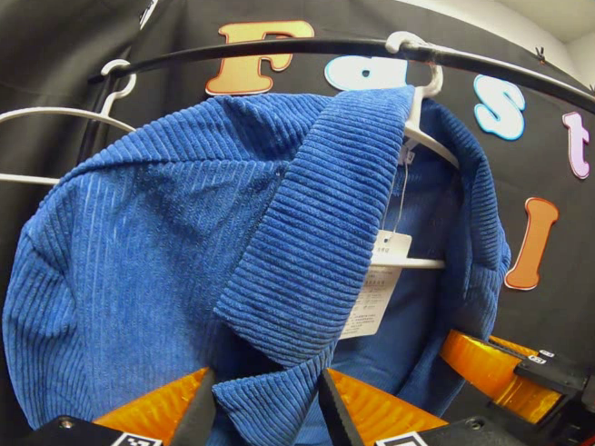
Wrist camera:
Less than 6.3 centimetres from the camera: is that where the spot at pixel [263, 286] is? nope
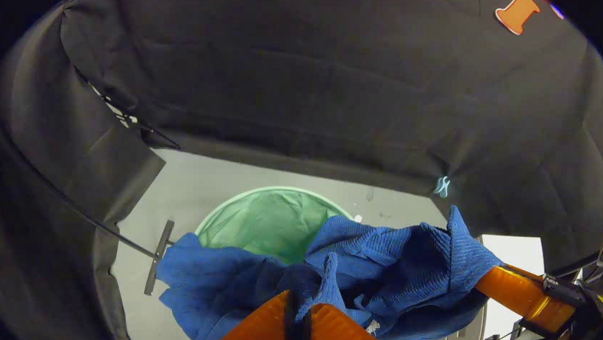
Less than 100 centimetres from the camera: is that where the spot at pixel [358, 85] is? yep
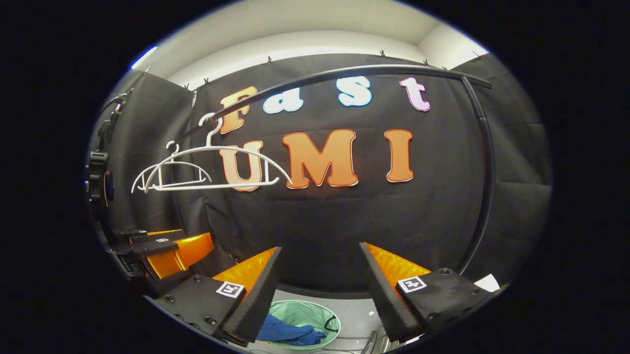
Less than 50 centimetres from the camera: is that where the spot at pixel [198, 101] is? nope
